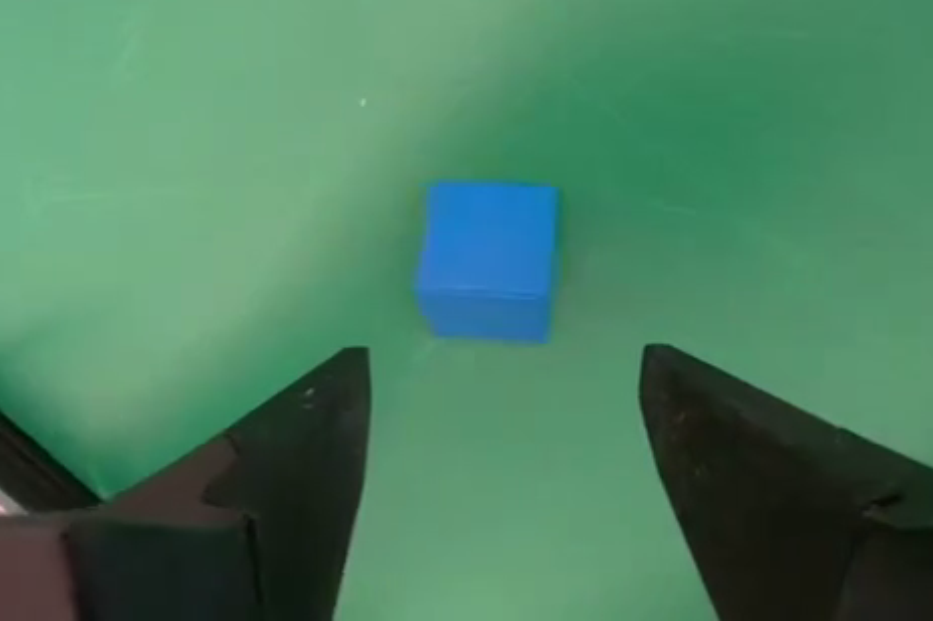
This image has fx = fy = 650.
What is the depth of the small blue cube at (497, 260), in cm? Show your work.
Real size ~ 2.5 cm
Endpoints: (420, 256), (553, 264)
Apparent size = sqrt((553 - 420)**2 + (264 - 256)**2) = 133 px
Distance from the camera = focal length * real size / apparent size = 650 * 2.5 / 133 = 12.2 cm
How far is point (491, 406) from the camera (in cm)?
16.1
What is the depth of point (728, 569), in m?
0.079
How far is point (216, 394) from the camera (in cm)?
17.7
